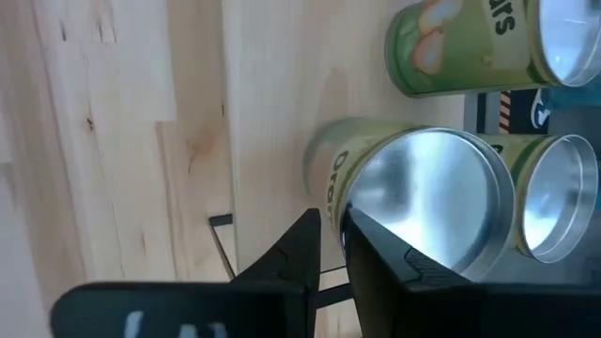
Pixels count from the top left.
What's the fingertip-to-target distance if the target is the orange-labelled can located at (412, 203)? 0.04 metres
